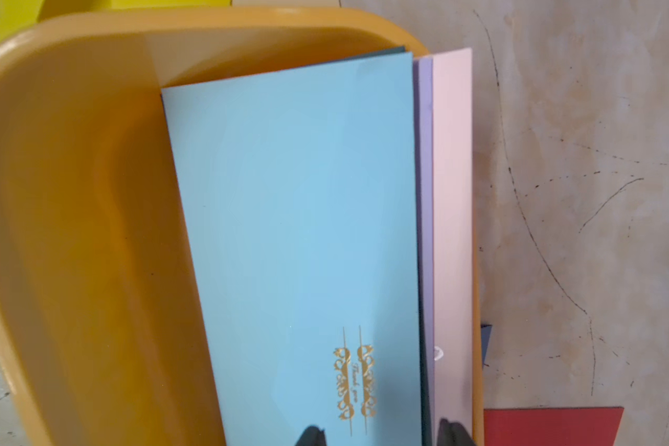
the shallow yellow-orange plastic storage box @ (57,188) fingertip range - 6 in
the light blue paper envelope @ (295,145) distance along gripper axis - 3 in
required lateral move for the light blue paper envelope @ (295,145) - left
